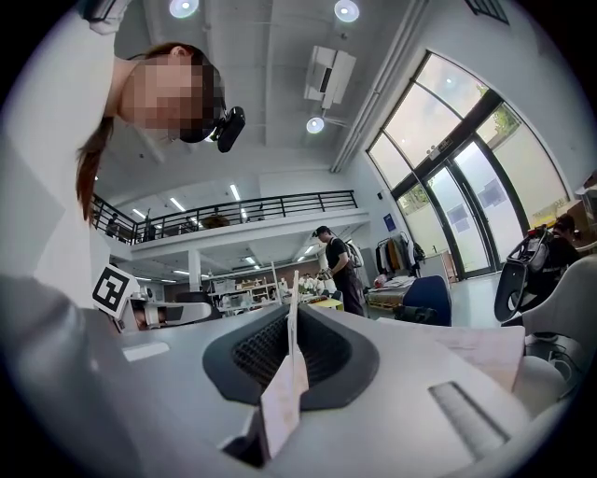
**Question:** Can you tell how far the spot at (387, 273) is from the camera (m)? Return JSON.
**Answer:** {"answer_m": 3.218}

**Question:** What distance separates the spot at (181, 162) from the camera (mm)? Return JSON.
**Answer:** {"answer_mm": 4051}

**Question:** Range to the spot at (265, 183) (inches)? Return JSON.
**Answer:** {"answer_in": 183.7}

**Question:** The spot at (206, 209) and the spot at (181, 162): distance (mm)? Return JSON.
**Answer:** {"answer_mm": 2518}

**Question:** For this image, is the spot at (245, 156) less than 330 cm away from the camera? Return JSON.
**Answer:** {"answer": false}

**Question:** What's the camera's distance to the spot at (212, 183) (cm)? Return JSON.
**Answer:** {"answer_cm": 527.0}

